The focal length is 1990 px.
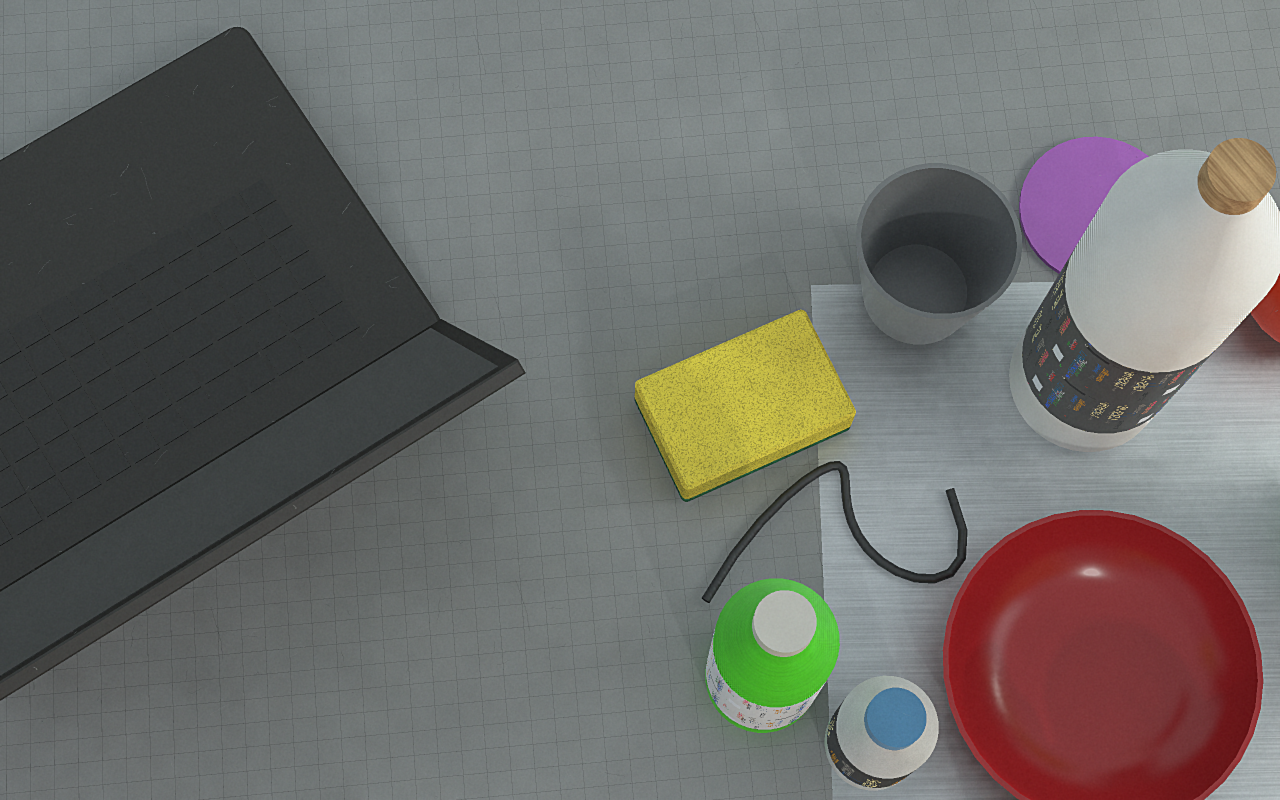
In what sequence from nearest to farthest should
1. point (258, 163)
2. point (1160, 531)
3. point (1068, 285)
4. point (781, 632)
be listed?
1. point (781, 632)
2. point (1068, 285)
3. point (1160, 531)
4. point (258, 163)

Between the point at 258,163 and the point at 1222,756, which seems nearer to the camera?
the point at 1222,756

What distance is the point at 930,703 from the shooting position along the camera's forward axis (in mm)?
1035

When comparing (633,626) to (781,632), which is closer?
(781,632)

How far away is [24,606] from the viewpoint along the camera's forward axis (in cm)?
103.5

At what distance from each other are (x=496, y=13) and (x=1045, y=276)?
372 millimetres

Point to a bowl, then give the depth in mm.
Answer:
(1102, 662), 1115 mm

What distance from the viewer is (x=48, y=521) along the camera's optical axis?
1.13m

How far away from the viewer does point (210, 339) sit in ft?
3.79

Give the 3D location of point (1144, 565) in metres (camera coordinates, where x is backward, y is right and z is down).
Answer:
(-1.116, 0.282, 0.093)

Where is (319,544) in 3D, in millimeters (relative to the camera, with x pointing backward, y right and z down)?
(-1136, -183, 82)

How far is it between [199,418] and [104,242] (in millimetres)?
125

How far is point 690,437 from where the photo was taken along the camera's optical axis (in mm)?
1122

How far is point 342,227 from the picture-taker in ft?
3.86

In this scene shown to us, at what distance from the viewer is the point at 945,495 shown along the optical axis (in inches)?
45.12

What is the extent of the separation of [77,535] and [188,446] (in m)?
0.08

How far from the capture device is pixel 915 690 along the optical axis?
1033 mm

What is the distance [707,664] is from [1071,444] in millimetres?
249
